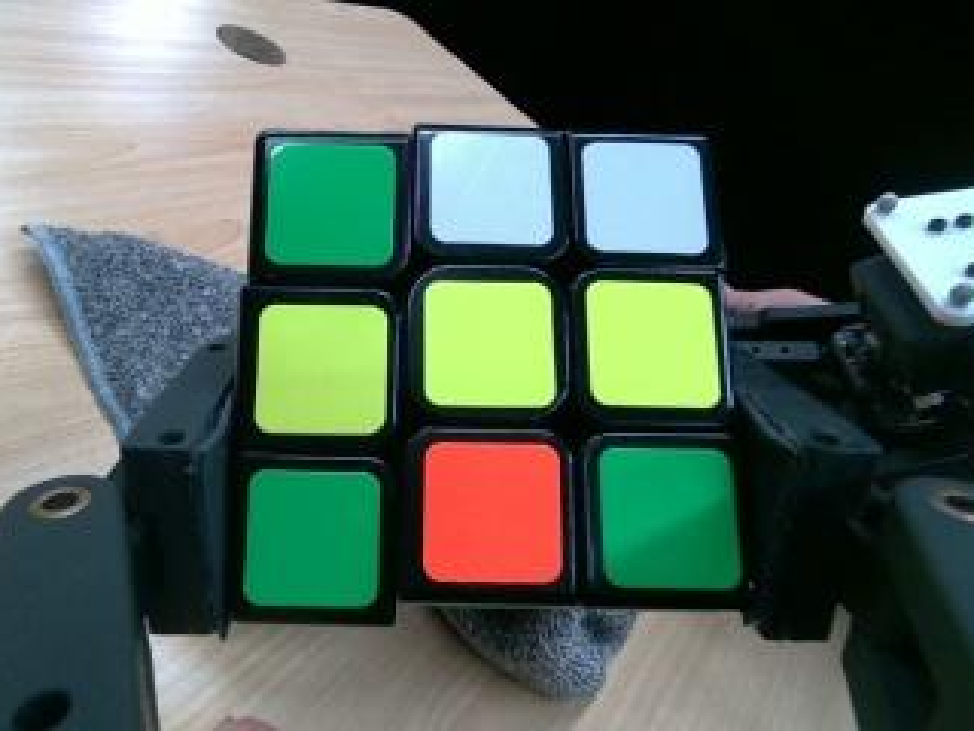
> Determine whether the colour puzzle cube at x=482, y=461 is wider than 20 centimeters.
no
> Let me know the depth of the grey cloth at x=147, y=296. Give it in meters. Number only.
0.239
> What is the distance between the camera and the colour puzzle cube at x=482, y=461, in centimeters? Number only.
8.1
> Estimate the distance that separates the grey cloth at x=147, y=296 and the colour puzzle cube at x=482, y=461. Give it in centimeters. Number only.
19.0
